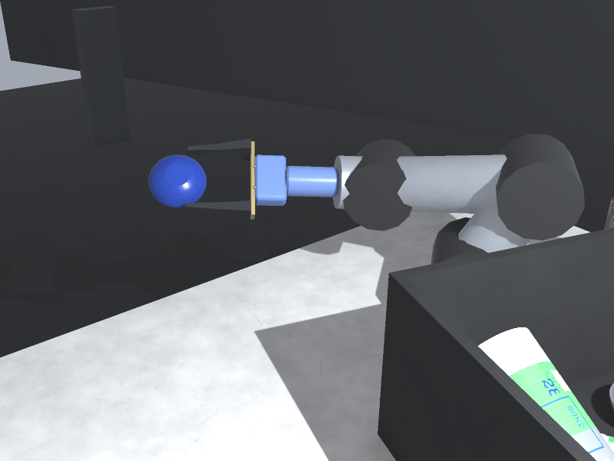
The bowl @ (x=177, y=180) and pixel (x=590, y=228): which one is nearer to the camera?
Answer: The bowl @ (x=177, y=180).
distance from camera to pixel (x=116, y=265)?
Answer: 2.50m.
Camera-to-pixel (x=536, y=126) range?
Answer: 3.72m.
Which one is farther, camera-wise: pixel (x=4, y=202) or pixel (x=605, y=416)?
Answer: Pixel (x=4, y=202).
how far away is pixel (x=547, y=447) from the camera in this shot
Answer: 0.53m.
